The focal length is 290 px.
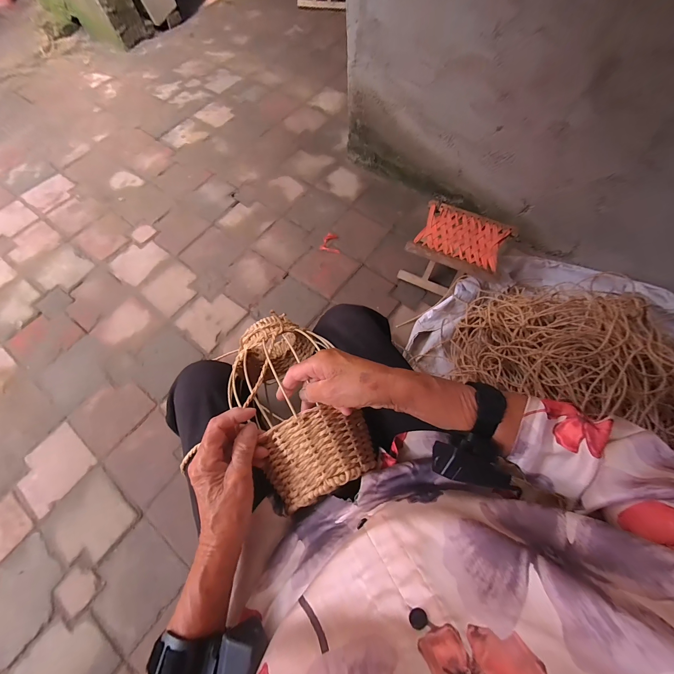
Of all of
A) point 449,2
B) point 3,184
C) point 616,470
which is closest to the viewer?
point 616,470

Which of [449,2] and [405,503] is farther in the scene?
[449,2]

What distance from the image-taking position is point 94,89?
161.6cm

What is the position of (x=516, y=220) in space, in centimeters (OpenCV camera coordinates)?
(67.3, -43.7, 110.1)

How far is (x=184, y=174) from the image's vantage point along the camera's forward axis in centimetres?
134.1

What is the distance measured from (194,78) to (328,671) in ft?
7.687

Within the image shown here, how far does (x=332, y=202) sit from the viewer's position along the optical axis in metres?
1.253

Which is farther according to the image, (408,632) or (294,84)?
(294,84)

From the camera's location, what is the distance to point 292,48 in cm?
175.6

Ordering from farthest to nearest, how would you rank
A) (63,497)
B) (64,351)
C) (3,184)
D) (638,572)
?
(3,184) > (64,351) > (63,497) > (638,572)

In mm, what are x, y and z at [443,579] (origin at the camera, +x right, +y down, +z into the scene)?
(79, 179, 216)

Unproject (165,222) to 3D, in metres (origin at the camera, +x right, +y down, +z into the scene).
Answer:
(-0.733, -0.489, 1.254)

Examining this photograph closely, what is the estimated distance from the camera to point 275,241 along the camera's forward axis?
3.792 feet

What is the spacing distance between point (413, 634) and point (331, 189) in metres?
1.373

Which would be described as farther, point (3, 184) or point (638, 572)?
point (3, 184)

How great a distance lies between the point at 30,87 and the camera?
1.670 metres

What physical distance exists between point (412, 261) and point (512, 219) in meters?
0.426

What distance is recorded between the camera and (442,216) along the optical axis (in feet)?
3.153

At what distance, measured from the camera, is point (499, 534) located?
0.724ft

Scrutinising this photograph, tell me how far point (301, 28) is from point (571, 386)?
2450 millimetres

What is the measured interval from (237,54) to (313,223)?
1396 millimetres

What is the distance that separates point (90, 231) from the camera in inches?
48.49

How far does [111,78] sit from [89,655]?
2.506m
